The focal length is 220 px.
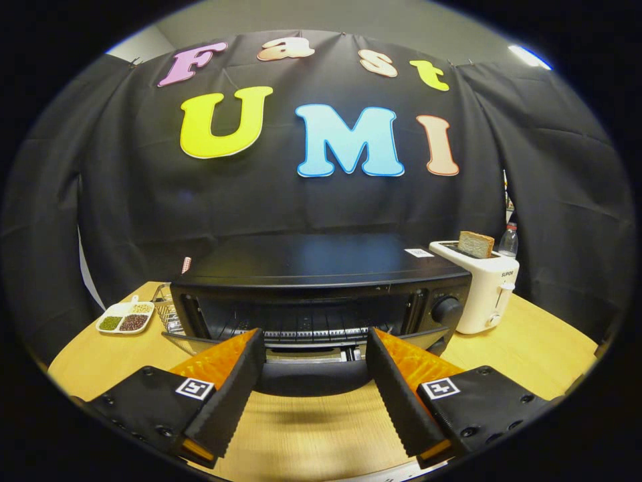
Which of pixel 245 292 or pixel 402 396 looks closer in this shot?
pixel 402 396

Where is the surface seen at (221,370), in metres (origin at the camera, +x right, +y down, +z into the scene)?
(-0.050, 0.074, 0.079)

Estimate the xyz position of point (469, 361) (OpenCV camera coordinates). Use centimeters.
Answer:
(23.7, 21.9, 22.4)

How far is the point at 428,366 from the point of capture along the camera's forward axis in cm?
8.1

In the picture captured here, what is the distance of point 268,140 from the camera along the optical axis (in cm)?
57.6

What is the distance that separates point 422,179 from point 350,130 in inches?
12.56

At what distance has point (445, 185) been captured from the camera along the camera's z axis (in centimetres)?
70.3

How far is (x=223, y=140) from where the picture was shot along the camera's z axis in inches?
21.44

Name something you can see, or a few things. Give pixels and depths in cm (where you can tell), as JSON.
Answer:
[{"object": "wire rack", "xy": [301, 329]}, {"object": "water bottle", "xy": [508, 239]}, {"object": "white pop-up toaster", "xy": [485, 284], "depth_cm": 27.7}, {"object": "wire basket", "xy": [166, 312]}, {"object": "black toaster oven", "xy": [321, 268], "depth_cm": 22.2}, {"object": "wooden table", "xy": [528, 355]}]

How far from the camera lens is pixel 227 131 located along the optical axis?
0.54 m

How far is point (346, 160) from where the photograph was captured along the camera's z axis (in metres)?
0.63

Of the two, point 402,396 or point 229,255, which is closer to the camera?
point 402,396

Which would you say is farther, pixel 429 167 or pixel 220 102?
pixel 429 167

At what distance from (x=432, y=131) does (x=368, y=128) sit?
287mm

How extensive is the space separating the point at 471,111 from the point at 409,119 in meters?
0.42

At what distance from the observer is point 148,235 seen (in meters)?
0.56

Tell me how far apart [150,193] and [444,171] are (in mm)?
1063

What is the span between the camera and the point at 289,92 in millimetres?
547
